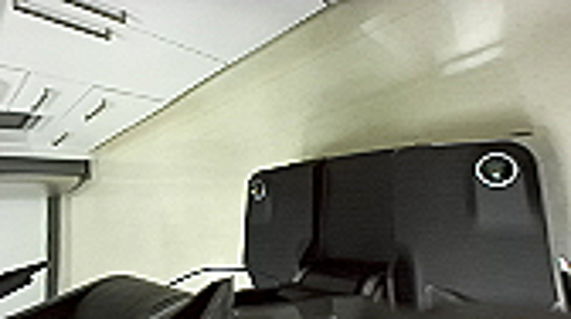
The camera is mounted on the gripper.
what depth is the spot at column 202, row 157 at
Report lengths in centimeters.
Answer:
148.5 cm.
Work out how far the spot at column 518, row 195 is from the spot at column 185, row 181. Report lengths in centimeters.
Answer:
139.3 cm.
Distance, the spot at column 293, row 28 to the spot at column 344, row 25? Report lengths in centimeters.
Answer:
22.5 cm.
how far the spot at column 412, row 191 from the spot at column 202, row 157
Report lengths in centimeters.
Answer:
111.5 cm.
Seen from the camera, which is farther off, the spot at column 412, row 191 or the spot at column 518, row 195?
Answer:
The spot at column 412, row 191.
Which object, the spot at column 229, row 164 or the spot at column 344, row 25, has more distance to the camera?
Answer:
The spot at column 229, row 164.
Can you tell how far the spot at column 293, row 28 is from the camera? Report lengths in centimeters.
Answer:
115.8 cm.
